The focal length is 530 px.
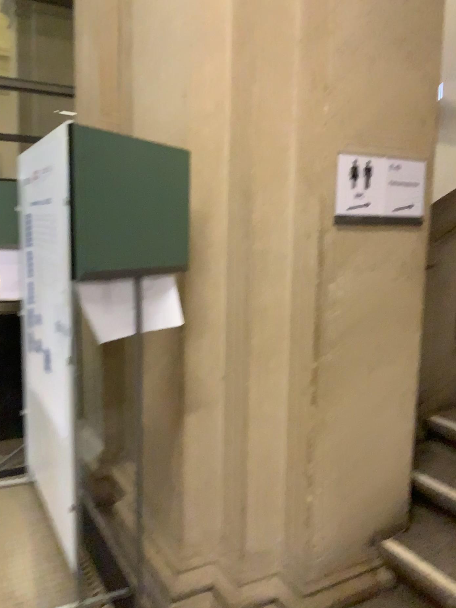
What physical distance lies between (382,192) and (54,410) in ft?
5.27

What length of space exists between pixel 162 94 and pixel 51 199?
623 mm

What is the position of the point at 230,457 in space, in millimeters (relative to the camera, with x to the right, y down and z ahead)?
(11, 599, 2056)

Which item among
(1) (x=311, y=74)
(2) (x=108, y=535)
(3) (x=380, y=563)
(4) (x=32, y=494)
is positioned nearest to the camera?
(1) (x=311, y=74)

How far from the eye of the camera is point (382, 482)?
2.15 metres

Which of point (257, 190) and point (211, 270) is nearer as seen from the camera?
point (257, 190)

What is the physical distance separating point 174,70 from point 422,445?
2.14 metres

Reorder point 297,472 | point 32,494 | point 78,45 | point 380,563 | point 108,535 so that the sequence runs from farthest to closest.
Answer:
point 32,494 → point 78,45 → point 108,535 → point 380,563 → point 297,472

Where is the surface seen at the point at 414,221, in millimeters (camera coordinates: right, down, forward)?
(717, -315, 2020)

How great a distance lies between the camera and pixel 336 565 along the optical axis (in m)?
2.06

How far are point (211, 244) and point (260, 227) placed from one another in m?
0.21

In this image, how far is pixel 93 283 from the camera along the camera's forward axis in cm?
148

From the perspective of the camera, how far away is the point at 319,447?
194 cm

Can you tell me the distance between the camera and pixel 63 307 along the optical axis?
2.06 meters

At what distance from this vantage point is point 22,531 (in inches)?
106

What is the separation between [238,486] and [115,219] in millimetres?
1147

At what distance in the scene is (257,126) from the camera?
1.81 meters

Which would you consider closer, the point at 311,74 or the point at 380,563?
the point at 311,74

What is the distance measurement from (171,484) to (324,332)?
0.85m

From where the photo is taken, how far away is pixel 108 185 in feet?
4.77

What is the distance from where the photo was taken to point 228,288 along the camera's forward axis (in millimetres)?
1971

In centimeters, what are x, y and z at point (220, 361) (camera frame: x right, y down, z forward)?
(-3, 23, 207)

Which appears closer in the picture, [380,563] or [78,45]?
[380,563]
